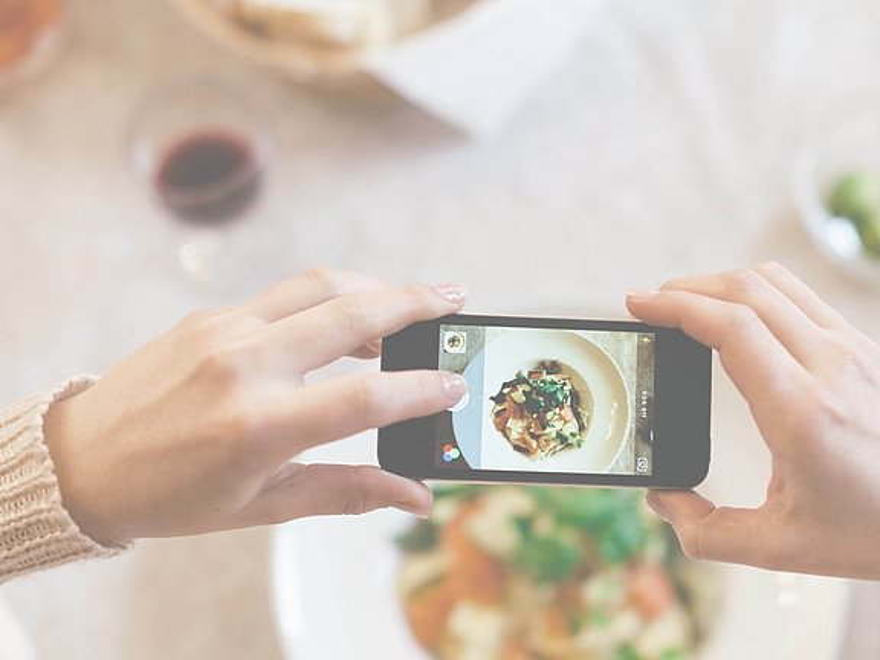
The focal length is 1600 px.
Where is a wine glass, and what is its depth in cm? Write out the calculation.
Location: (200, 164)
Opposite edges: (193, 77), (211, 283)
Apparent size = sqrt((211 - 193)^2 + (283 - 77)^2) = 207 px
Actual size: about 10.2 cm
Distance = focal length * actual size / apparent size = 1600 * 10.2 / 207 = 78.8 cm
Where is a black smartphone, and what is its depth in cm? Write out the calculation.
Location: (556, 404)
Opposite edges: (382, 367), (709, 407)
Apparent size = sqrt((709 - 382)^2 + (407 - 367)^2) = 329 px
Actual size: about 11.5 cm
Distance = focal length * actual size / apparent size = 1600 * 11.5 / 329 = 55.9 cm
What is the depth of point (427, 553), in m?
0.70
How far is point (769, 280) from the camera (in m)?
0.54
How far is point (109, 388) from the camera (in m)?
0.54
